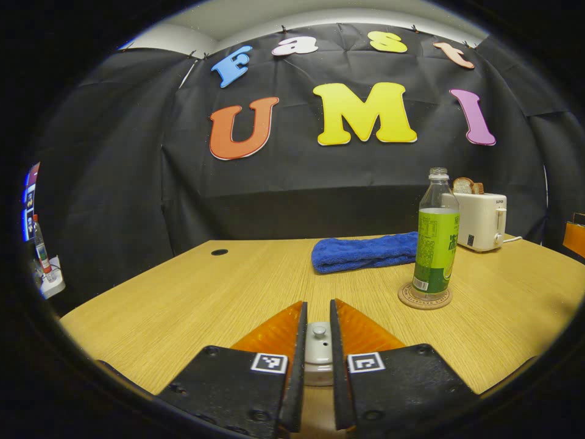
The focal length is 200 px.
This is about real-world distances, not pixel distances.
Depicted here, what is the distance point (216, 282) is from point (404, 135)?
2.243 feet

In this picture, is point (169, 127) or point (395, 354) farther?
point (169, 127)

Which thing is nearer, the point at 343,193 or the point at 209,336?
the point at 209,336

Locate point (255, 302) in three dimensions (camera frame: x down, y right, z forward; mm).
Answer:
(144, -62, 272)

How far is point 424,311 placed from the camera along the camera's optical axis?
0.596 feet

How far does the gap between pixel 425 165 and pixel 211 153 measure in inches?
29.77

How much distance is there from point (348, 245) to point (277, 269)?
169 millimetres

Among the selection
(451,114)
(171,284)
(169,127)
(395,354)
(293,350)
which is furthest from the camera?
(169,127)

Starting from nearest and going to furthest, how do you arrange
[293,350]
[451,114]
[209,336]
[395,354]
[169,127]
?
[395,354]
[293,350]
[209,336]
[451,114]
[169,127]

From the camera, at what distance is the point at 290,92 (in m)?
0.583

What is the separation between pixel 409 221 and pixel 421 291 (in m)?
0.399

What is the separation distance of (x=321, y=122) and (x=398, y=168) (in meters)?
0.300

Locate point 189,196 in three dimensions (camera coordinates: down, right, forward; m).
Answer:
(-0.108, -0.418, 0.707)

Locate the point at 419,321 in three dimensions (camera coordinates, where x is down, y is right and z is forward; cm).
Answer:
(14.1, 14.9, 16.8)

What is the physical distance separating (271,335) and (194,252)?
0.555 meters

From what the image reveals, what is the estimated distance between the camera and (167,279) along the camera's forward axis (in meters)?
0.353

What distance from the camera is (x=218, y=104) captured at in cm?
66.1

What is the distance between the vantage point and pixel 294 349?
0.079 meters

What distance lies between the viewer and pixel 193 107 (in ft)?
2.158

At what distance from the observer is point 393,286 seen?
26.6cm

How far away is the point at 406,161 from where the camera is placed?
0.503 m

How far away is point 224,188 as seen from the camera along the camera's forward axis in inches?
26.11

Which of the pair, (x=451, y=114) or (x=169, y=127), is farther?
(x=169, y=127)
